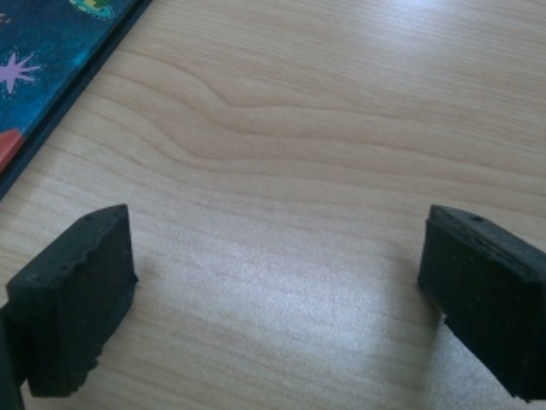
- Of the spot at (311, 139) and the spot at (365, 50), which sits deeper in the scene? Reply in plain English.
- The spot at (365, 50) is the more distant one.
- Along the viewing direction, how far away is the spot at (127, 28) in mm? Reply in plain English.
- The camera is 151 mm from the spot at (127, 28).
- I need to know if the spot at (451, 340) is closer than 60 mm to the camera. Reply YES or NO.
- NO
